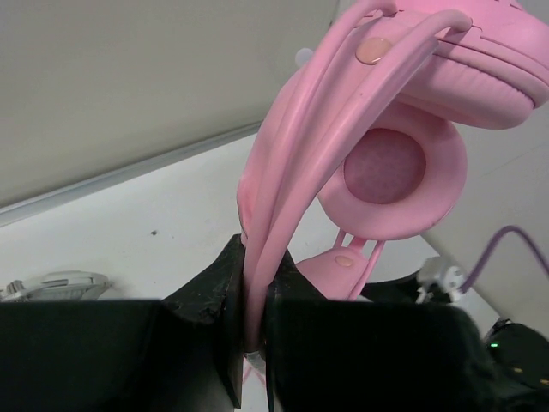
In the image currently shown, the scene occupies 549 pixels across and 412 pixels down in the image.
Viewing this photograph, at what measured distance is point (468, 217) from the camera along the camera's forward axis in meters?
0.709

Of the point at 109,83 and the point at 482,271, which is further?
the point at 482,271

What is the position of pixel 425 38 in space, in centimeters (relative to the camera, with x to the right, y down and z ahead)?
(4.5, -5.1, 9.9)

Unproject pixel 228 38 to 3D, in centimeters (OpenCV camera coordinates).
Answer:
(-9.0, -33.5, 65.7)

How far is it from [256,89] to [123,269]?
0.511 metres

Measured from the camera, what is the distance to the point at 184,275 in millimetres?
631

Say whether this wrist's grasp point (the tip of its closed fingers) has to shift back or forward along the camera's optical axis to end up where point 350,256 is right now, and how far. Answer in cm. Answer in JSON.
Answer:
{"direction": "forward", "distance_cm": 7.4}

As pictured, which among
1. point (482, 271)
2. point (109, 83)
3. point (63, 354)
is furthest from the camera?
point (482, 271)

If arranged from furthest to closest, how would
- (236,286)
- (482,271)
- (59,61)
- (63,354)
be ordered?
1. (482,271)
2. (59,61)
3. (236,286)
4. (63,354)

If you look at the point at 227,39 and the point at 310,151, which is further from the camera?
the point at 227,39

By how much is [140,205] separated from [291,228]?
2.177 feet

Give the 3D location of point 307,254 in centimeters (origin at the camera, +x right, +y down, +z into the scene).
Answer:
(7.0, 9.6, 71.7)

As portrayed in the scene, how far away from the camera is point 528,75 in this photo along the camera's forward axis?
11.8cm

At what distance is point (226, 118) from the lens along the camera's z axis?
84.1 centimetres

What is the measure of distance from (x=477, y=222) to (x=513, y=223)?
0.068 metres

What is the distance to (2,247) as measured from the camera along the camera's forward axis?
58.8 centimetres

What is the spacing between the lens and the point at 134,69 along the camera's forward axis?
23.16 inches

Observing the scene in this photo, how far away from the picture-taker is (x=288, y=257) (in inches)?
4.52

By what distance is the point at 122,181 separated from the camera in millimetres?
722

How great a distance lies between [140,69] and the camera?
59.5 centimetres

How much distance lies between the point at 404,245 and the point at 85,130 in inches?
28.19

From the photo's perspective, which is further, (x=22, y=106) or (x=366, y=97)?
(x=22, y=106)

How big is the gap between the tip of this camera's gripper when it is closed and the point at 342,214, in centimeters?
10.3

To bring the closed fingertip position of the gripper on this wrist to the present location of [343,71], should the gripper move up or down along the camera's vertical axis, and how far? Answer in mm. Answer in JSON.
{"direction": "up", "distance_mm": 60}

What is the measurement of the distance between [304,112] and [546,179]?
64.9 cm

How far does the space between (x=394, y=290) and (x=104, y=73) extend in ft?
1.877

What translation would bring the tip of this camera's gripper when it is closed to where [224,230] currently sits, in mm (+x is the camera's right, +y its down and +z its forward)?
(-99, 28, 557)
